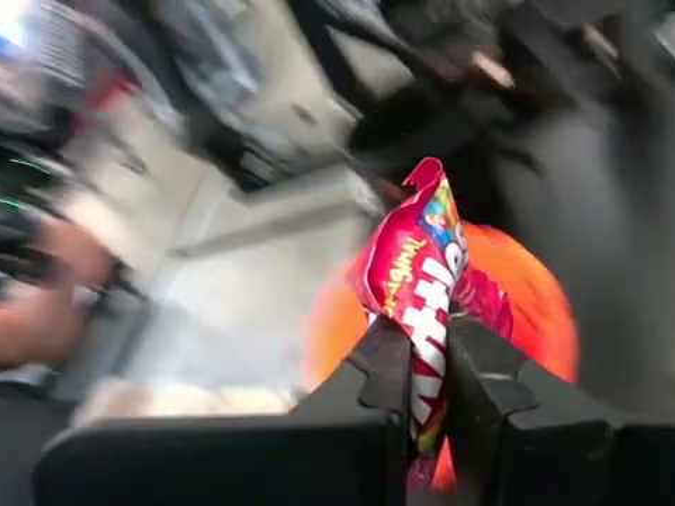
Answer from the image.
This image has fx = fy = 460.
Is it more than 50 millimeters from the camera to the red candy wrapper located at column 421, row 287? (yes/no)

yes

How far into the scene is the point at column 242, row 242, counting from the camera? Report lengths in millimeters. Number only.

2250

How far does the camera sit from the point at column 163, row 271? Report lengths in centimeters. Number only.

242.0

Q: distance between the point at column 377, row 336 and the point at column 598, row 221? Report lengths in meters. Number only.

0.440

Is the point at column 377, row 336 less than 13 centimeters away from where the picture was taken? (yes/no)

yes

